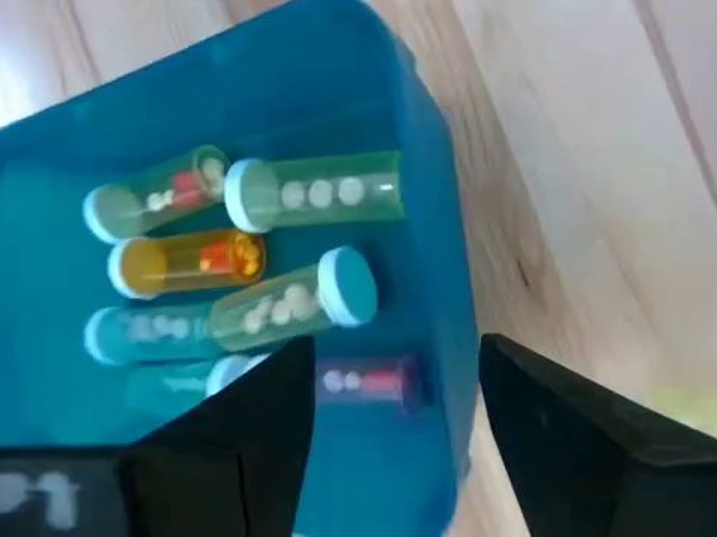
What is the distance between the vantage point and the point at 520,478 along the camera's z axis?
0.086 meters

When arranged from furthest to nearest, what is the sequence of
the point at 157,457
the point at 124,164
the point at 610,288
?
the point at 124,164
the point at 610,288
the point at 157,457

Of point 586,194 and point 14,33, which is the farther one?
point 14,33

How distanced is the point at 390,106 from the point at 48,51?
0.626ft

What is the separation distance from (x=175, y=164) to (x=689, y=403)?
0.614ft

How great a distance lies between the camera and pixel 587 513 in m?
0.066

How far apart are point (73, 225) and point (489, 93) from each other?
18.1cm

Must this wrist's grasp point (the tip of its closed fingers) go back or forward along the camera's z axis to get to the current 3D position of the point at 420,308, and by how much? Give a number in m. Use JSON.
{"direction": "forward", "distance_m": 0.059}

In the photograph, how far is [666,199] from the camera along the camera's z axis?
0.134m

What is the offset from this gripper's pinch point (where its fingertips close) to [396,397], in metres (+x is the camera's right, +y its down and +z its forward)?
(0.002, 0.023, 0.050)

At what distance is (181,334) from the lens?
19.0 cm

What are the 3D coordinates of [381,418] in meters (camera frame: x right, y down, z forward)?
(0.009, 0.055, 0.178)

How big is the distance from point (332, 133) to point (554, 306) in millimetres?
96

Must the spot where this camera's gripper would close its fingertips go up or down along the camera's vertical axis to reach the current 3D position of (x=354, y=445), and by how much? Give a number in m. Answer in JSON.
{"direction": "down", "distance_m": 0.047}

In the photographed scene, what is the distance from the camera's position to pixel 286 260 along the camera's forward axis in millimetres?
187

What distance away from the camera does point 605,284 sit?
0.469 ft

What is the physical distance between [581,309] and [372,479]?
9.9 cm

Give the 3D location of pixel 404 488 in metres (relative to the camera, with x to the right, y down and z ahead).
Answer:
(0.017, 0.081, 0.177)

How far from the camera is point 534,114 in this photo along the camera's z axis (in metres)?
0.146

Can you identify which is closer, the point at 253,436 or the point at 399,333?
the point at 253,436

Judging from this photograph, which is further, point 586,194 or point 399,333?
point 399,333

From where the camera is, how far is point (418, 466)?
0.569 feet

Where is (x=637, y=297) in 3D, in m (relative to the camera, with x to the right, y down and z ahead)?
(0.081, 0.008, 0.140)

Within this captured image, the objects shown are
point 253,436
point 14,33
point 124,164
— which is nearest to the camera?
point 253,436

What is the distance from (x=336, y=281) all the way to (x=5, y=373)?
0.144m

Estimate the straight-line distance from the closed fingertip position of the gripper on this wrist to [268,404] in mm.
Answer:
44

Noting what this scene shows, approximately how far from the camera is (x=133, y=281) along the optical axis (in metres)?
0.193
